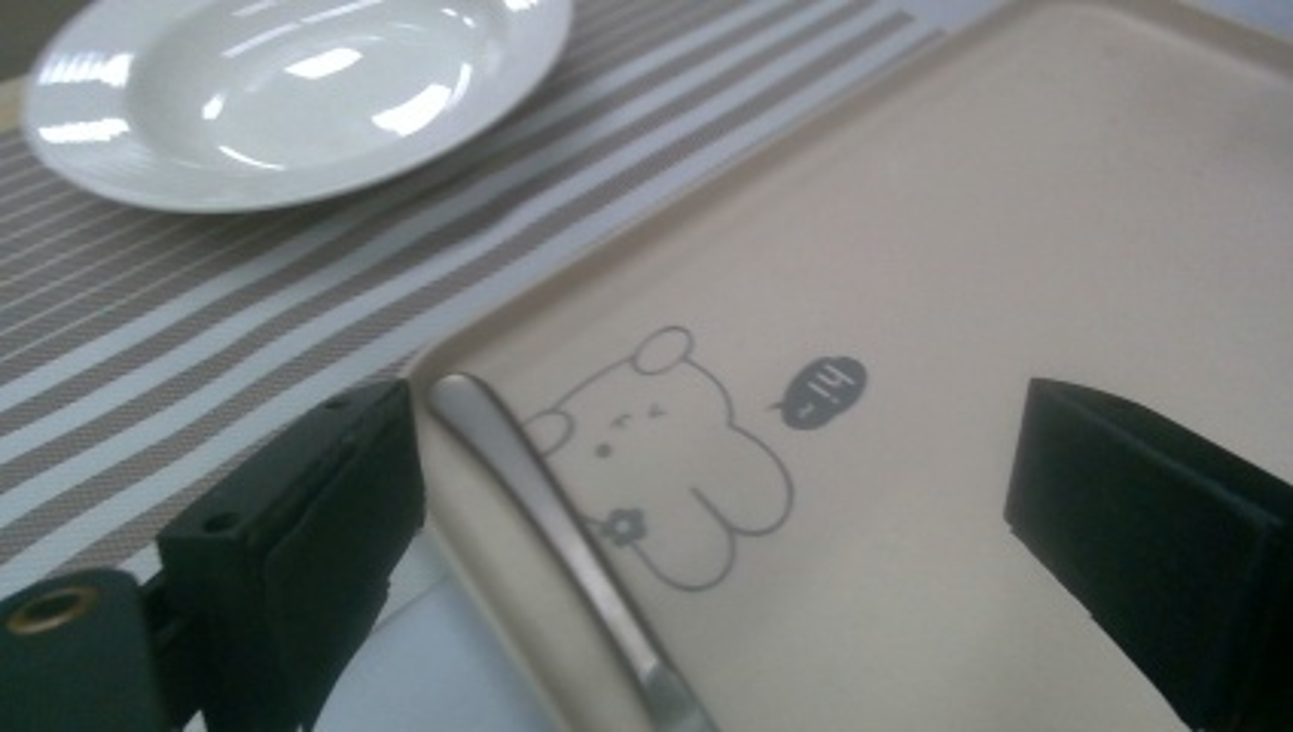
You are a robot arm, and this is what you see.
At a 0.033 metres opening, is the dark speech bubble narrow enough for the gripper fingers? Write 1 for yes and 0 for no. 1
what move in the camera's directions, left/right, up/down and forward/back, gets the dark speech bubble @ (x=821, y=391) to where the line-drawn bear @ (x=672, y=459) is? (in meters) 0.046 metres left, 0.019 metres down, 0.011 metres back.
